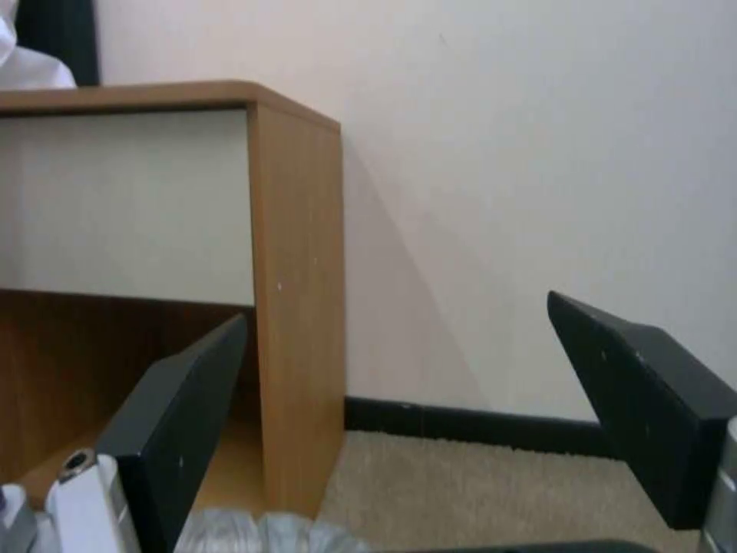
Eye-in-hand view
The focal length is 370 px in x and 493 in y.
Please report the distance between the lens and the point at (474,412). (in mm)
734 millimetres
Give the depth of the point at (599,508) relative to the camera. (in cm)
58.5 centimetres
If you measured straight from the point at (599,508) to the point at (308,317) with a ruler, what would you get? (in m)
0.509 metres
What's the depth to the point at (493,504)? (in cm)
59.4 centimetres
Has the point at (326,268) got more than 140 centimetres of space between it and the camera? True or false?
false
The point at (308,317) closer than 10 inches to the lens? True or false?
false
